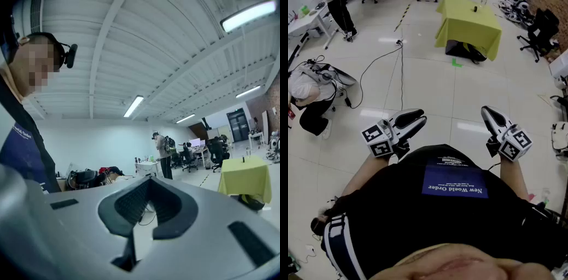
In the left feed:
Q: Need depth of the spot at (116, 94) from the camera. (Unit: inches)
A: 89.7in
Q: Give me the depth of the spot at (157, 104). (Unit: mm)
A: 3208mm
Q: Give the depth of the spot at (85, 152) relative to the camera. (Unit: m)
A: 2.795m
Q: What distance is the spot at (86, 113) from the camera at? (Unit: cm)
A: 289.8cm
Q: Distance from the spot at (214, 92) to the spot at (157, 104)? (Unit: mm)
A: 2507mm
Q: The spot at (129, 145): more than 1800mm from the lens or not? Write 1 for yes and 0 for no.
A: 1
